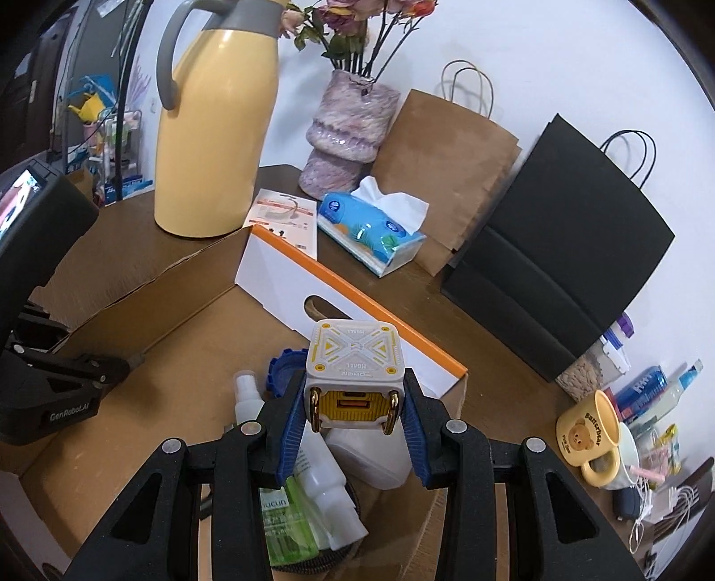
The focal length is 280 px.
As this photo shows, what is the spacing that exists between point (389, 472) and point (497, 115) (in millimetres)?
500

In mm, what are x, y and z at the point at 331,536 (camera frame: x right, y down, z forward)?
(-13, 139, 121)

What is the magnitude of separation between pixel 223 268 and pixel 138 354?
0.348 ft

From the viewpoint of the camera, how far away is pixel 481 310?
0.381m

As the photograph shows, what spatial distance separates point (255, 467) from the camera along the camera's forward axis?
0.062 m

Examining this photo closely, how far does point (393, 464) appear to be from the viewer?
0.158m

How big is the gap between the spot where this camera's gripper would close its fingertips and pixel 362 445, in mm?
64

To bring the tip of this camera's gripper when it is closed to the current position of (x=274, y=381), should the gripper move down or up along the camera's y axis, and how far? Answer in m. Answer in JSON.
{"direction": "down", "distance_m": 0.021}

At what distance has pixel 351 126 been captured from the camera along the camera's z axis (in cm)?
36.9

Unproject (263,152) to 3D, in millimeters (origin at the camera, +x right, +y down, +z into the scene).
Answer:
(-234, -398, 617)

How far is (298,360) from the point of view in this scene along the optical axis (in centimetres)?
21.0

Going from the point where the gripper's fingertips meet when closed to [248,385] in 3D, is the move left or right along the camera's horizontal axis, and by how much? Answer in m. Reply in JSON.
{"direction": "left", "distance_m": 0.071}

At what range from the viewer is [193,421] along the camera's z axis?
0.161 metres

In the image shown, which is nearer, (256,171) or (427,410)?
(427,410)

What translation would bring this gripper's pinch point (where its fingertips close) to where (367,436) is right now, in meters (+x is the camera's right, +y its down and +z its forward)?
(0.008, 0.051, 0.036)

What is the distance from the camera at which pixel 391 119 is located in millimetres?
392

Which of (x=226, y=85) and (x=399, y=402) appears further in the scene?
(x=226, y=85)

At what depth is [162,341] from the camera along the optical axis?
0.189m

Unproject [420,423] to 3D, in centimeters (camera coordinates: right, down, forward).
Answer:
(2.2, 3.9, 8.1)

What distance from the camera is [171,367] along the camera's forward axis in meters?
0.180

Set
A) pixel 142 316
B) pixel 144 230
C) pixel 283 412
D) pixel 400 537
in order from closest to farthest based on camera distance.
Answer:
1. pixel 283 412
2. pixel 400 537
3. pixel 142 316
4. pixel 144 230

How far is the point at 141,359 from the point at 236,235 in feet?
0.430

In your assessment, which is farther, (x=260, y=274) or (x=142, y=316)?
(x=260, y=274)

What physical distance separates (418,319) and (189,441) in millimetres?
284

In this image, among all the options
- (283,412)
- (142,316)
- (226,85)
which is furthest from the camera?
(226,85)

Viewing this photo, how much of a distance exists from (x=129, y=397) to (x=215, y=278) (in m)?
0.126

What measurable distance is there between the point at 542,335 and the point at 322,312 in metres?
0.331
